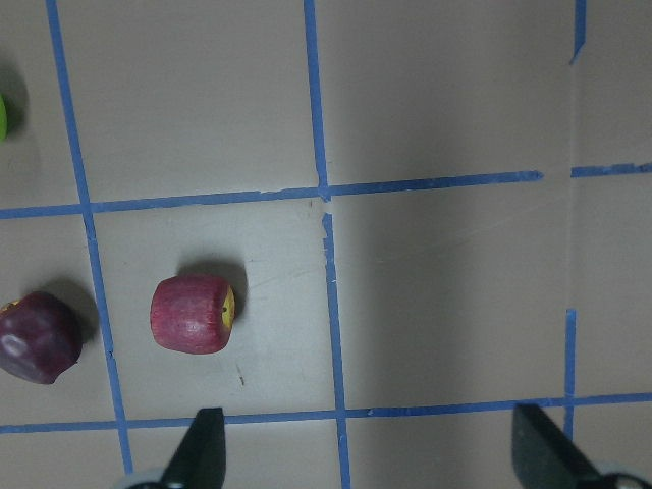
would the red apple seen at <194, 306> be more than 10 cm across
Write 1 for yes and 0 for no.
0
